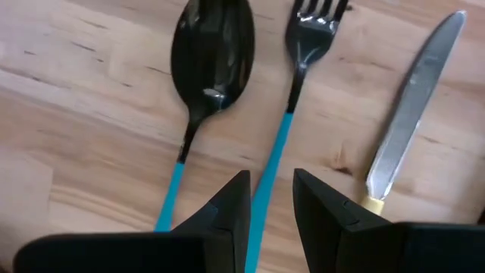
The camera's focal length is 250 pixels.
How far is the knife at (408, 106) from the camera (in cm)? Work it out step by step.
Actual span ≈ 1.5 cm
Endpoints: (398, 102), (422, 113)
Span in the image = √((422 − 398)² + (113 − 102)²) = 26 px
Distance = focal length × actual span ÷ span in the image = 250 × 1.5 ÷ 26 = 14.4 cm
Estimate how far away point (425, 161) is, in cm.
14.2
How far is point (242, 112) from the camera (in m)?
0.138
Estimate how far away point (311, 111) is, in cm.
13.7
